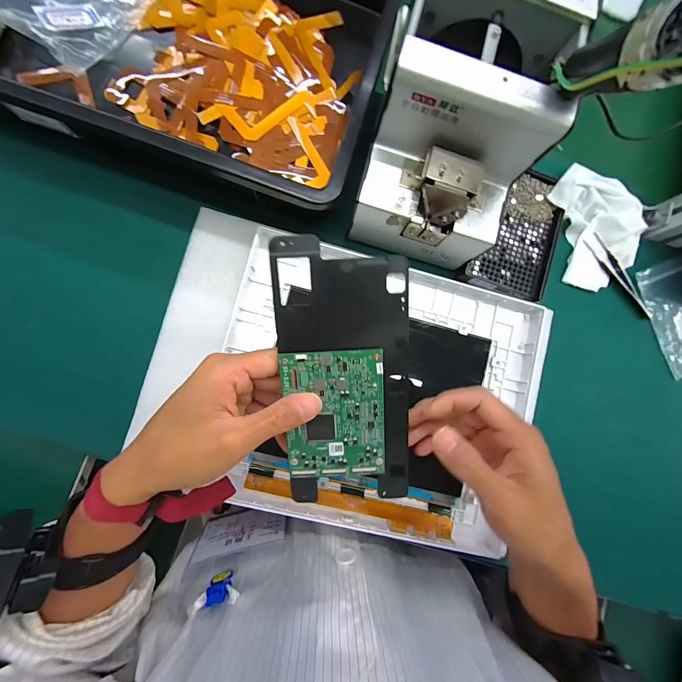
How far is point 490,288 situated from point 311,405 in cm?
24.0

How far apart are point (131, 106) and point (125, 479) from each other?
35.0 centimetres

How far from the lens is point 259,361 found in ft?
0.68

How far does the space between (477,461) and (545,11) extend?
0.32 m

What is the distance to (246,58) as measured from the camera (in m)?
0.31

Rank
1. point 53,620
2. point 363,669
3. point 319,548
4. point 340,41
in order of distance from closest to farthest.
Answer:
point 363,669 → point 53,620 → point 319,548 → point 340,41

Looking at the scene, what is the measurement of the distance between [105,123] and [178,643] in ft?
1.28

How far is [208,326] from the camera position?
31.2 cm

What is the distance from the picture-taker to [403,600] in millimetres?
257

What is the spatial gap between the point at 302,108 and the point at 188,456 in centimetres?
34.5

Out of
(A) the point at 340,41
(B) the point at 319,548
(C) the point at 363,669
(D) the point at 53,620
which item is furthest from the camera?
(A) the point at 340,41

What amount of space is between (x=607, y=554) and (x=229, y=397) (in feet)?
2.40

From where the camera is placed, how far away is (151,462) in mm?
184

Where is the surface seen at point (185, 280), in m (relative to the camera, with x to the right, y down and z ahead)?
(-0.151, -0.059, 0.301)

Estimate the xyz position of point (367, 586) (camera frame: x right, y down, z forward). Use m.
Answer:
(0.022, 0.201, 0.254)

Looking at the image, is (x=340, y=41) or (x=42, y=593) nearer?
(x=42, y=593)

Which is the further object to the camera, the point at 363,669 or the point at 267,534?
the point at 267,534

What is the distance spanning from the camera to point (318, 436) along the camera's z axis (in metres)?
0.22

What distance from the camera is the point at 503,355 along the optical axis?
330 millimetres

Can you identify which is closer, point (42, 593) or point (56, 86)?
point (42, 593)

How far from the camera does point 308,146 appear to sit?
32.3cm

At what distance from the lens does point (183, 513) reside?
0.753 ft

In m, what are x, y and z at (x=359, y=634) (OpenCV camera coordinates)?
(0.013, 0.199, 0.210)
